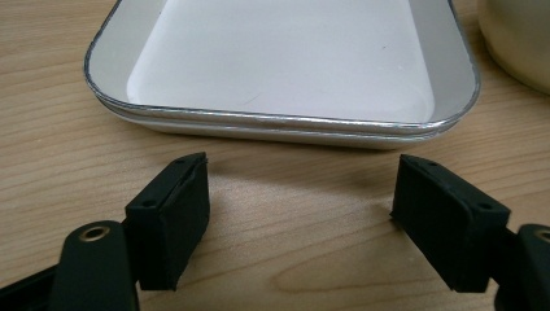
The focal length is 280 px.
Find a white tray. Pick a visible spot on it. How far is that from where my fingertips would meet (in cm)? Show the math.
Where the fingertips would meet: at (299, 174), depth: about 11.4 cm
White tray: at (344, 73), depth: about 13.3 cm
Forward = object depth - fingertip depth = 13.3 - 11.4 = 1.9 cm
Right of the fingertips: about 2.3 cm
Down from the fingertips: about -4.7 cm
Total distance = sqrt(forward^2 + right^2 + down^2) = sqrt(1.9^2 + 2.3^2 + (-4.7)^2) = 5.6 cm
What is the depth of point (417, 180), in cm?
7.7
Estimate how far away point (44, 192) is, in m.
0.11
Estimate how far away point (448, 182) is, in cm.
7.0
